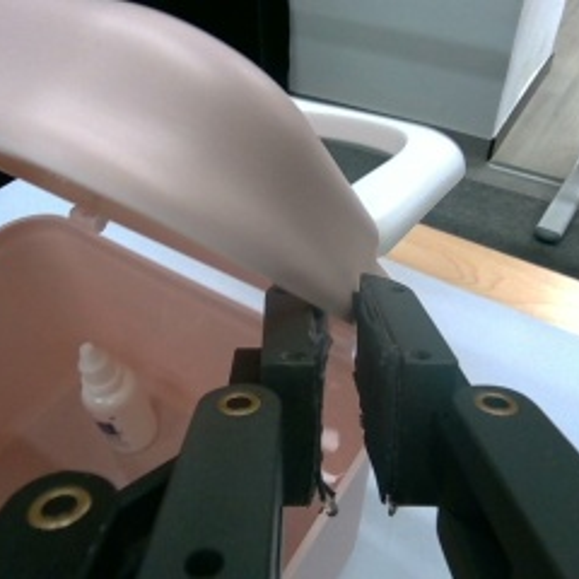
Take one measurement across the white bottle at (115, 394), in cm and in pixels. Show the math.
Actual size ≈ 2.8 cm
Edges: (91, 410), (136, 382)
Size in pixels = √((136 − 91)² + (410 − 382)²) = 53 px
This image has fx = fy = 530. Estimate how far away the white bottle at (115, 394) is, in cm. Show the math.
Depth = focal length × actual size / size in pixels = 530 × 2.8 / 53 = 28.0 cm
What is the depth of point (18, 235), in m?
0.277
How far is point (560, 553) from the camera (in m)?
0.046
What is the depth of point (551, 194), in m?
1.518
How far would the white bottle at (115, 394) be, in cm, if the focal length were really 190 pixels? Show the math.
Depth = focal length × actual size / size in pixels = 190 × 2.8 / 53 = 10.0 cm
